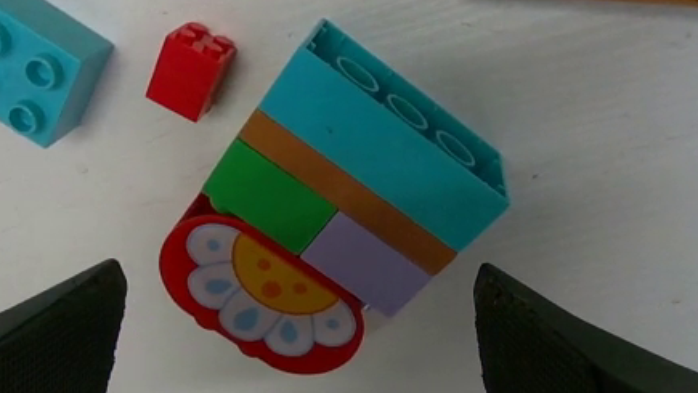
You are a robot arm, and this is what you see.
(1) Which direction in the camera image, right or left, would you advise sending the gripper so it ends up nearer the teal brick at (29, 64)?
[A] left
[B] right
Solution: A
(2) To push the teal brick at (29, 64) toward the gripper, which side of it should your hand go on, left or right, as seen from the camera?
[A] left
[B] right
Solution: A
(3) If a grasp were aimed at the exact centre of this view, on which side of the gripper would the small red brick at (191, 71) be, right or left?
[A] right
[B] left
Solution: B
